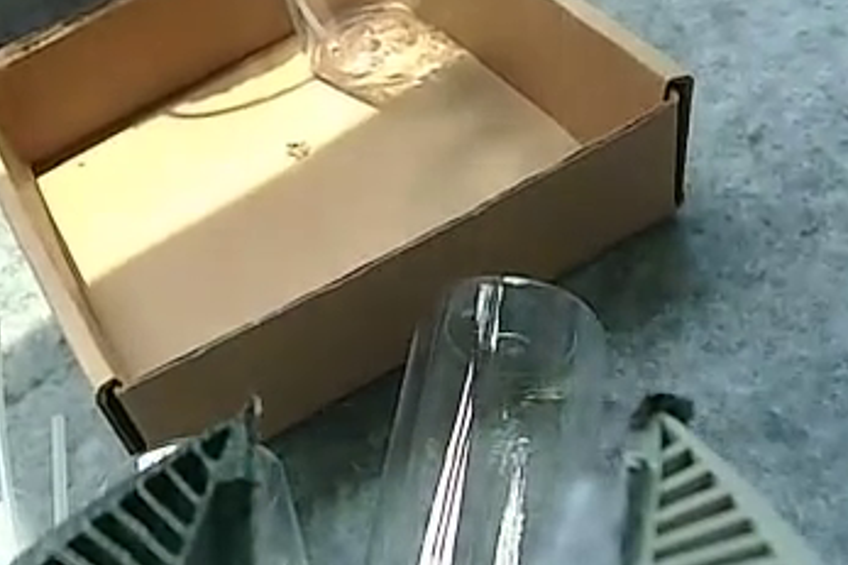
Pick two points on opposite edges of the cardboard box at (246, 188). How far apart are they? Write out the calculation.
Real span: about 15.1 cm
Edge pixels: (45, 289), (598, 12)
Span in pixels = sqrt((598 - 45)^2 + (289 - 12)^2) = 618 px
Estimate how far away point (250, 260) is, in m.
0.307
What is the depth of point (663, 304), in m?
0.261
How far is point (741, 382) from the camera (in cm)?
24.2
